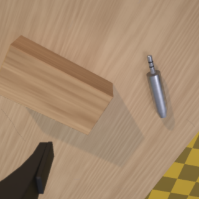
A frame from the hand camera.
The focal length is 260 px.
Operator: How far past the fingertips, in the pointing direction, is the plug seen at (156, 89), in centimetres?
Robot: about 8.8 cm
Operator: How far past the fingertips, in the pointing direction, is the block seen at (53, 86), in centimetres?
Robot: about 7.3 cm
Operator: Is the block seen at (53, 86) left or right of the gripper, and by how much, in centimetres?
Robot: left: 5.2 cm
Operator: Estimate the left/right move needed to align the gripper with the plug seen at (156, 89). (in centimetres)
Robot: right: 1.9 cm
